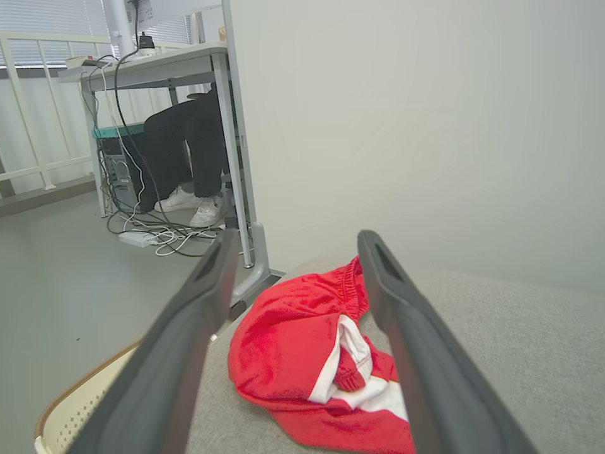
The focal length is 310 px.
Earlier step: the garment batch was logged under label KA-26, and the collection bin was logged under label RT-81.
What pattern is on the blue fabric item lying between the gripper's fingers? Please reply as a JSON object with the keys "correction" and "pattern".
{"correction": "The fabric item is red, not blue.", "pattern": "white stripes or bands"}
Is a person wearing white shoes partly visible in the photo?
Yes, partly visible.
Please give distance of the point at (535, 407) from the desk seen at (156, 60).
About 129.7 cm
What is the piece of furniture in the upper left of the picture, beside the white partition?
A desk.
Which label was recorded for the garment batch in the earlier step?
The garment batch was logged under label KA-26.
At what distance from the camera does the desk seen at (156, 60) appear?
About 105.7 cm
How far is the point at (8, 149) from where the picture was taken?
About 206.2 cm
What's the distance to the point at (251, 318) from the camera position?
About 29.4 cm
